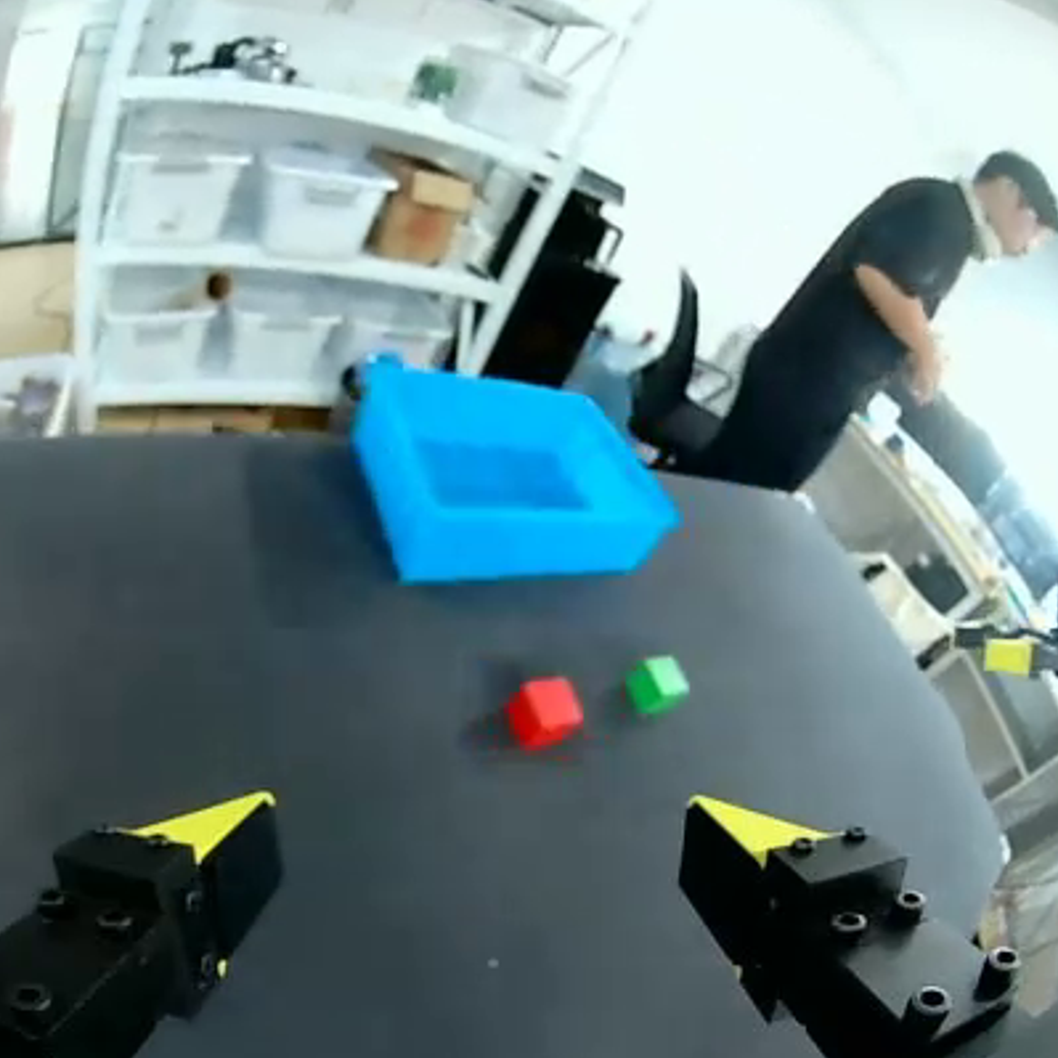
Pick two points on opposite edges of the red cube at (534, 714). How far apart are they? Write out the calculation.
Real size ≈ 4.7 cm
Edges: (507, 726), (578, 697)
Size in pixels = √((578 − 507)² + (726 − 697)²) = 77 px
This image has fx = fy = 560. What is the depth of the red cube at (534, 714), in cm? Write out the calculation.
Depth = focal length × real size / size in pixels = 560 × 4.7 / 77 = 34.2 cm
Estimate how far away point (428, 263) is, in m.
1.272
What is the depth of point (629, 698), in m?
0.390
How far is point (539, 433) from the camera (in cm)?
52.2
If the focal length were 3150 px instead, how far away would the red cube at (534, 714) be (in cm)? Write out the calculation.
Depth = focal length × real size / size in pixels = 3150 × 4.7 / 77 = 192.3 cm
